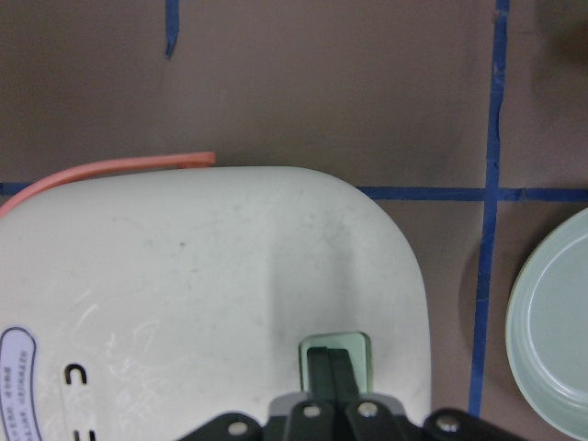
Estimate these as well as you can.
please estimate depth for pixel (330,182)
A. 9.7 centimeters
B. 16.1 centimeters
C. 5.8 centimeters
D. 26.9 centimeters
B
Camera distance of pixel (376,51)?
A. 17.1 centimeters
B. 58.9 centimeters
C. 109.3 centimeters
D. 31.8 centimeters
D
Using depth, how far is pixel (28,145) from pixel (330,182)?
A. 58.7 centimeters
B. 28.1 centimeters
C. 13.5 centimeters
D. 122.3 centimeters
B
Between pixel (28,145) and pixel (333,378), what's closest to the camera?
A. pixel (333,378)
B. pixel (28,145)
A
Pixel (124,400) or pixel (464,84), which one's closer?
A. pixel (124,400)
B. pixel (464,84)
A
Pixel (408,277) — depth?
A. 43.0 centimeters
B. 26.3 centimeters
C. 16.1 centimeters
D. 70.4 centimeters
C
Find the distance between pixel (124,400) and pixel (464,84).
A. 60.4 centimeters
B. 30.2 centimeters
B
